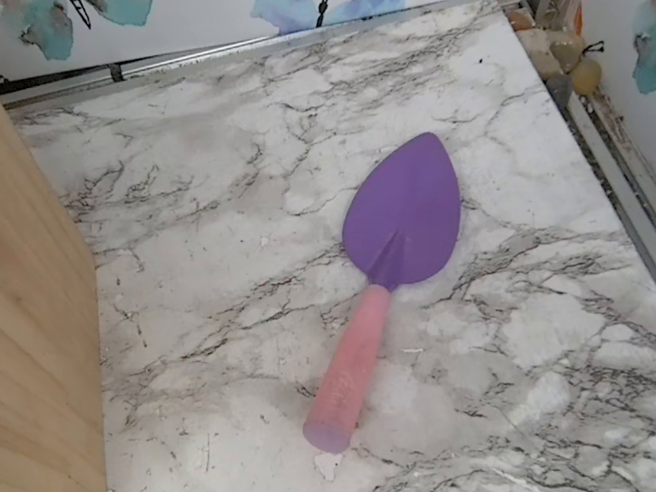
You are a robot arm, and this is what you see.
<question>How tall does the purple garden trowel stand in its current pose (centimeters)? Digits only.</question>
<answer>3.8</answer>
